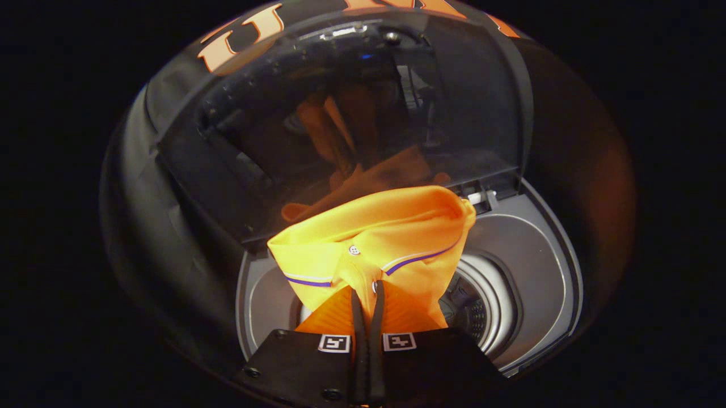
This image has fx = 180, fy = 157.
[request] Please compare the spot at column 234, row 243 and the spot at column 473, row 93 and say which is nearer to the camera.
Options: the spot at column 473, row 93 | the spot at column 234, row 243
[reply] the spot at column 473, row 93
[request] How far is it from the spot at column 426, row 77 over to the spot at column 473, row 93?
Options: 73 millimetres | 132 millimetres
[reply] 132 millimetres
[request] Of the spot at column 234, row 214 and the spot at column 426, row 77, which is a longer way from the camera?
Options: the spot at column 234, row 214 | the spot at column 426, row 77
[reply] the spot at column 234, row 214
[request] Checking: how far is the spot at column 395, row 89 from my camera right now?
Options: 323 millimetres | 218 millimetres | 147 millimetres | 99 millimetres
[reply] 323 millimetres
